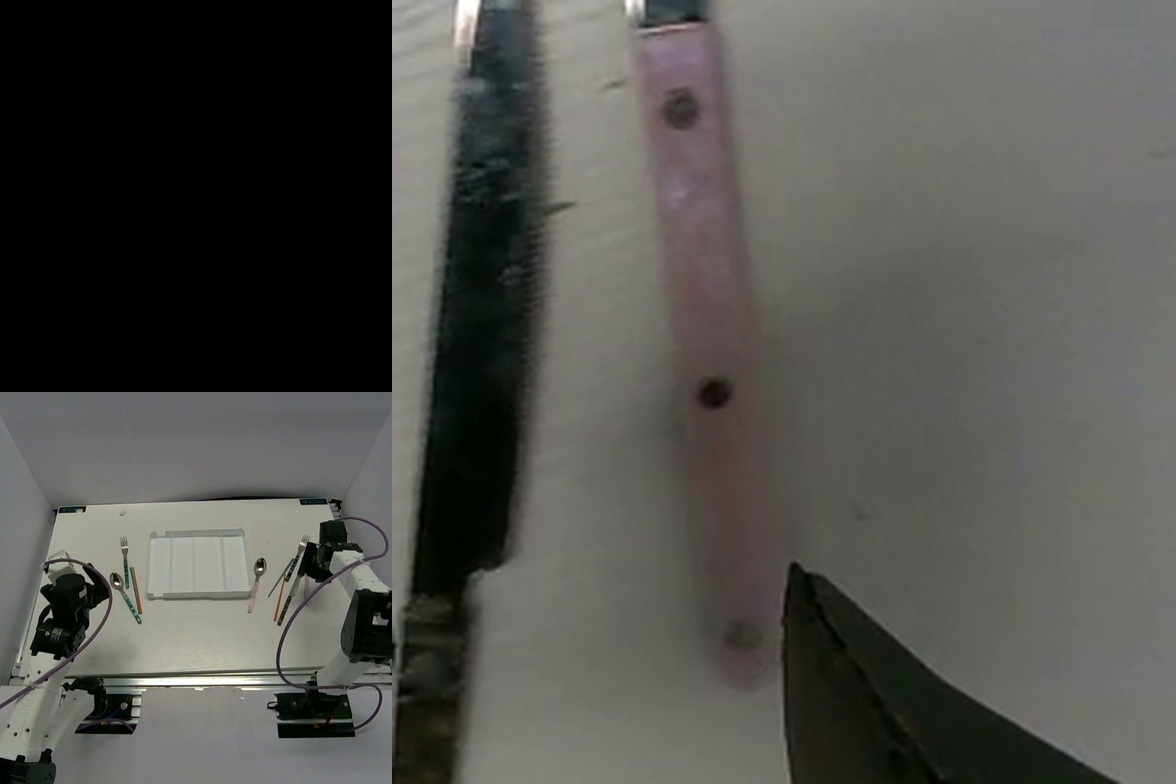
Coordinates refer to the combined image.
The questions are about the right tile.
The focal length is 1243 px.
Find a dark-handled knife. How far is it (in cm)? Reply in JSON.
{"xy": [462, 481], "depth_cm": 21.9}
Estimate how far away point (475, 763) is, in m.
0.24
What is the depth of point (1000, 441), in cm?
21.1
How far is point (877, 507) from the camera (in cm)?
21.7
